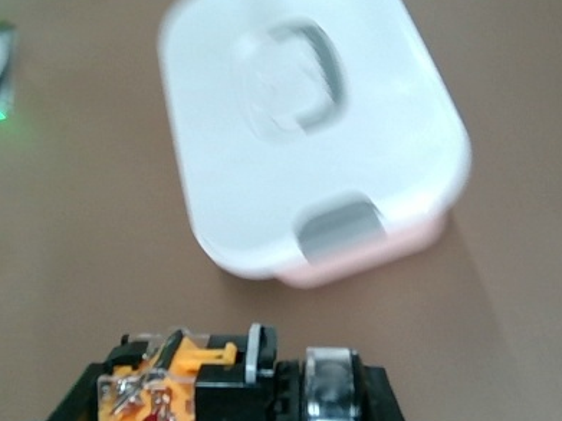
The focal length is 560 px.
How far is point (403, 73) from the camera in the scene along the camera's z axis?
0.467 metres

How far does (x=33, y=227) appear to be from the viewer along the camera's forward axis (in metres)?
0.739

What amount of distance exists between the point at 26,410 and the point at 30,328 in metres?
0.095

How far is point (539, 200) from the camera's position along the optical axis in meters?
0.548

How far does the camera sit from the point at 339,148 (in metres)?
0.460

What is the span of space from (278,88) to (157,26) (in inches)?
15.65

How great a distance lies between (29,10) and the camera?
936 millimetres

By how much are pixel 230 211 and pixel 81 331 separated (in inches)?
11.82

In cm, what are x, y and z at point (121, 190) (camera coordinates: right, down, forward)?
(-20.6, -2.7, 71.7)

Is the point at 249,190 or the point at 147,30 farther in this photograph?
the point at 147,30

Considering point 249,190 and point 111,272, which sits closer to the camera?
point 249,190

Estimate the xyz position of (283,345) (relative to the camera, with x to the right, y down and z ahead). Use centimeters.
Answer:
(0.3, 13.7, 57.2)

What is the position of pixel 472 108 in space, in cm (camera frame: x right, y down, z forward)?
(21.0, -11.3, 60.8)

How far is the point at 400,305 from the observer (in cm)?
55.1

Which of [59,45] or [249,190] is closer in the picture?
[249,190]

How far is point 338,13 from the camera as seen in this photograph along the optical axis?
51.7cm

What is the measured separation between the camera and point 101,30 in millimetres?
856

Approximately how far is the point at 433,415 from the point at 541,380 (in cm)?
9.8

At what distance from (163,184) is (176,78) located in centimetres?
18.2

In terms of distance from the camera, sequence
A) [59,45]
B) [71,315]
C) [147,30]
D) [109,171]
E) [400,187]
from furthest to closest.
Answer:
[59,45] > [147,30] > [109,171] > [71,315] > [400,187]

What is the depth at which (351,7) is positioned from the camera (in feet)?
1.688

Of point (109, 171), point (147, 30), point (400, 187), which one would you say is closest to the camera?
point (400, 187)

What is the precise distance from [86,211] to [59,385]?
0.707 feet
